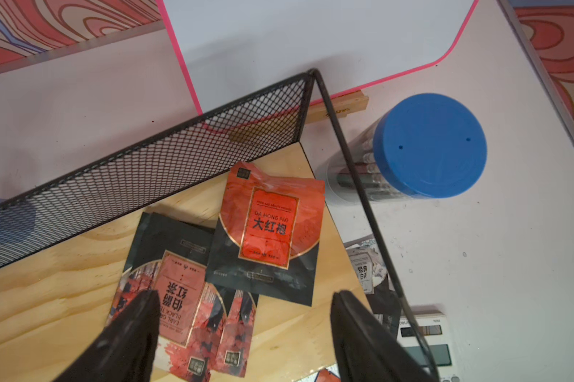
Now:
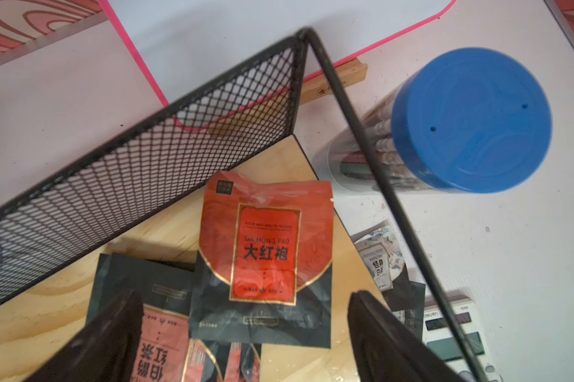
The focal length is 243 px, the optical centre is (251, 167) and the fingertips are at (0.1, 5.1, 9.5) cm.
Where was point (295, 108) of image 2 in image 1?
[302, 123]
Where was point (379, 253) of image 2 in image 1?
[364, 260]
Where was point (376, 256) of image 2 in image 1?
[362, 263]
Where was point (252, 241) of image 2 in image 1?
[260, 216]
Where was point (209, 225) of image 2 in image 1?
[229, 200]
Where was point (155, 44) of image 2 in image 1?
[198, 60]
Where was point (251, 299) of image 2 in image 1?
[255, 259]
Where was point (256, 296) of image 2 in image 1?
[259, 258]
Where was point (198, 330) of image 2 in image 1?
[212, 277]
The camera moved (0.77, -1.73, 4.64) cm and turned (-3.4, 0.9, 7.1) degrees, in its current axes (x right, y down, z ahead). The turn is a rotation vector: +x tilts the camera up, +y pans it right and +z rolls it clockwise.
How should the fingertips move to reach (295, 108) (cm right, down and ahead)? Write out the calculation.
Match in image 1: (302, 123)
Lens distortion: small
Corrected for the turn = (302, 123) rotated by (3.4, -0.9, -7.1) degrees = (292, 102)
Shift in y = 102 − 108 = -6 px, too small to triangulate
Depth ≈ 13.1 cm
Right of the camera ≈ 2.4 cm
Down from the camera ≈ -3.0 cm
From the fingertips = (right, down, depth) − fingertips = (2.4, -3.0, 13.1) − (0.1, 5.1, 9.5) = (2.3, -8.1, 3.6) cm
Between the fingers? no
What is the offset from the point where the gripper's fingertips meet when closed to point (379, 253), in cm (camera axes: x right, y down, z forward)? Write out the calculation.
Match in image 1: (364, 260)
Lens distortion: small
Corrected for the turn = (364, 260) rotated by (3.4, -0.9, -7.1) degrees = (367, 229)
Shift in y = 229 − 253 = -24 px
Pixels from centre = 229 − 167 = 62 px
Depth = (focal length × move down − pixels from centre × move ahead) / shift = (243 × (-1.73) − 62 × 4.64) / (-24) = (-420.39 − 287.68) / (-24) = -708.07 / (-24) = 29.5 cm
Right of the camera ≈ 15.6 cm
Down from the camera ≈ 9.7 cm
From the fingertips = (right, down, depth) − fingertips = (15.6, 9.7, 29.5) − (0.1, 5.1, 9.5) = (15.5, 4.6, 20.0) cm
Between the fingers? no
